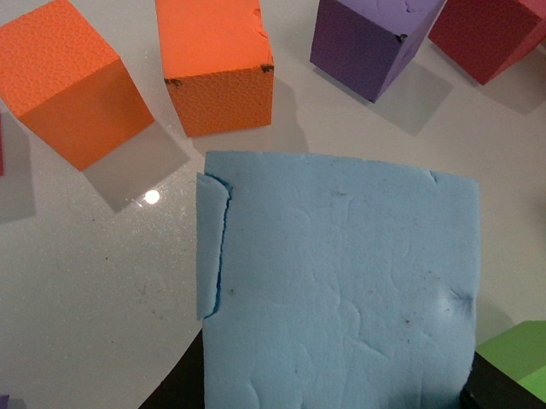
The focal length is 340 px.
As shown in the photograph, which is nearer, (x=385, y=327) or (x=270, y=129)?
(x=385, y=327)

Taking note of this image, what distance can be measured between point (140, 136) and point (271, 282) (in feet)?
0.673

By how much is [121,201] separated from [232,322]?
184 mm

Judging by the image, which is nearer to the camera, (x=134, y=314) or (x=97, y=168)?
(x=134, y=314)

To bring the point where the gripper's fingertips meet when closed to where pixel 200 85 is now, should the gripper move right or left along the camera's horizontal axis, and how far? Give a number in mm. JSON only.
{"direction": "left", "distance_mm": 48}

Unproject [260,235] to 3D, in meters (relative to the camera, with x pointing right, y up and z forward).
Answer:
(-0.002, -0.005, 0.064)

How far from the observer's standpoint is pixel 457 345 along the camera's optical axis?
2.49 inches

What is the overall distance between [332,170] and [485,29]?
0.786 feet

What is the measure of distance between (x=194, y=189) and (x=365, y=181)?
0.172 m

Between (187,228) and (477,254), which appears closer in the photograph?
(477,254)

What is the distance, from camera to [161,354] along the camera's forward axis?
0.191 meters

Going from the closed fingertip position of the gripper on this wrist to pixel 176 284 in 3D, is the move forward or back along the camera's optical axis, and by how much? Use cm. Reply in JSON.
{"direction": "forward", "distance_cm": 10.2}

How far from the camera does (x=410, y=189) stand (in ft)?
0.223

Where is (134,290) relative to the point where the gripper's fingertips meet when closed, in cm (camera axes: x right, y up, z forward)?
(-9.1, -2.7, 10.0)

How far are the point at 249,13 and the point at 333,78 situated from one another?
0.088 meters

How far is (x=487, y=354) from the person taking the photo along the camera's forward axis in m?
0.180

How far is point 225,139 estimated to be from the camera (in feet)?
0.773

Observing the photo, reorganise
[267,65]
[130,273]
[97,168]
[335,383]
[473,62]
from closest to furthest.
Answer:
[335,383]
[267,65]
[130,273]
[97,168]
[473,62]

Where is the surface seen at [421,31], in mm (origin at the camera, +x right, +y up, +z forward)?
(95, 114, 215)

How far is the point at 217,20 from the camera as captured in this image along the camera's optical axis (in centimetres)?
18.8

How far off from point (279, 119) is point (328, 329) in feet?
0.657

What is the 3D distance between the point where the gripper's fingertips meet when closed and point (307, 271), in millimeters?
39

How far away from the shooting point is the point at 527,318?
205mm

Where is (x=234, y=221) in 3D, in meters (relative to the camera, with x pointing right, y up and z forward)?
(-0.007, -0.002, 0.065)

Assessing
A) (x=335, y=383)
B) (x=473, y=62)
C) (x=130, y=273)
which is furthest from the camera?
(x=473, y=62)

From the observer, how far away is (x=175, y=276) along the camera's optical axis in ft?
0.673

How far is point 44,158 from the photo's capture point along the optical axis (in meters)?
0.228
